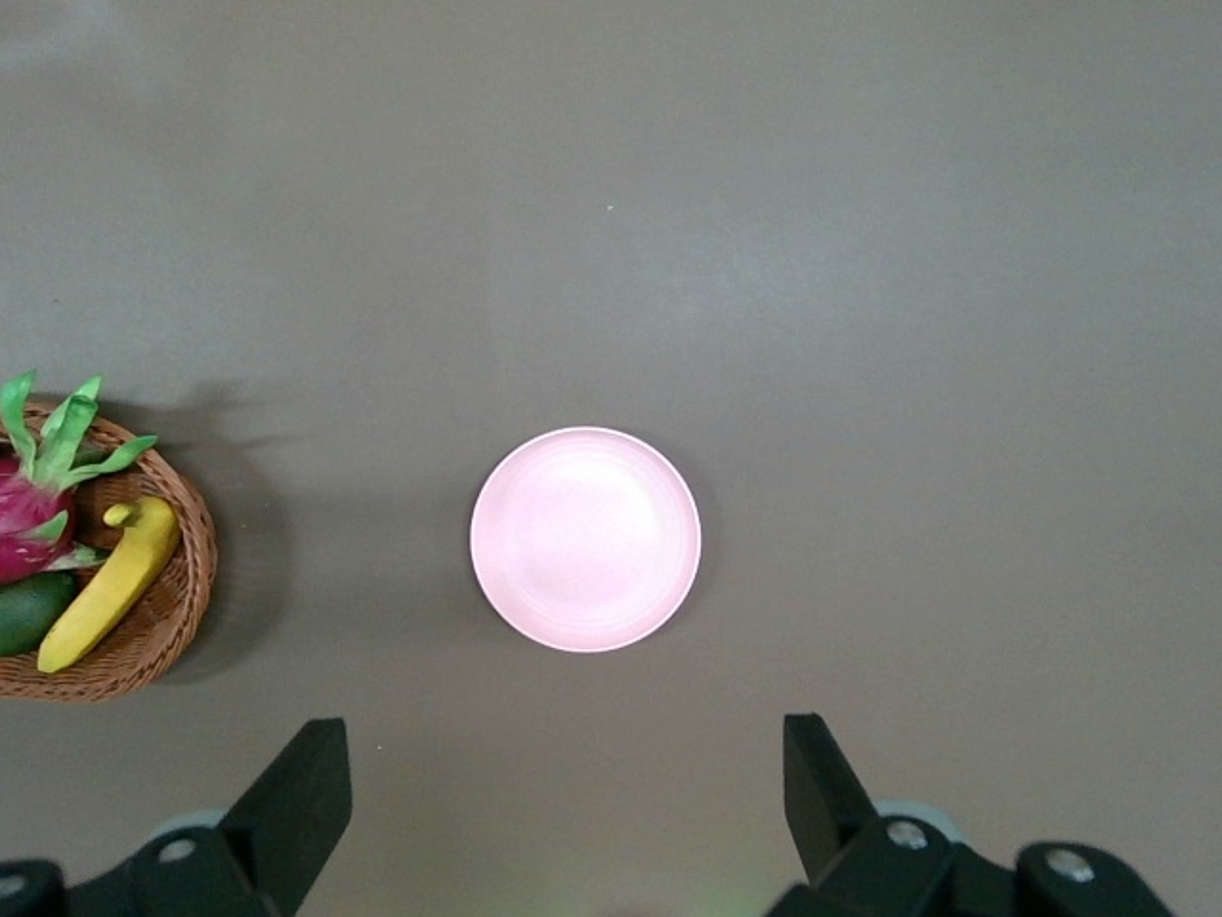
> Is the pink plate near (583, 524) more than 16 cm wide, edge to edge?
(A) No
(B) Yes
B
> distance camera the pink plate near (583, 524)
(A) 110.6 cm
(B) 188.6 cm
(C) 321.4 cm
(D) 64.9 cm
D
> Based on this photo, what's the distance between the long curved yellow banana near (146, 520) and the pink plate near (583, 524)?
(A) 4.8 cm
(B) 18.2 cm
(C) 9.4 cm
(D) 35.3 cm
D
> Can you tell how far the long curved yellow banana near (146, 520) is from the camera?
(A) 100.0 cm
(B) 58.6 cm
B
